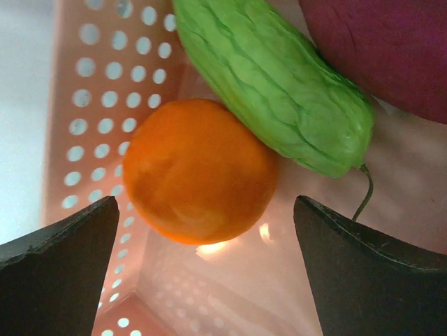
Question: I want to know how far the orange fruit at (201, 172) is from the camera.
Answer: 12.9 cm

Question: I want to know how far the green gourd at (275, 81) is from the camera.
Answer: 11.4 cm

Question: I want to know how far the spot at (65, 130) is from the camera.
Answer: 14.2 cm

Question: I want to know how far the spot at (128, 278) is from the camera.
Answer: 24.0 cm

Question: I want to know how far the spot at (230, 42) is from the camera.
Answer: 12.0 cm

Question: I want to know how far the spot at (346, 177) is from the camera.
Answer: 14.6 cm

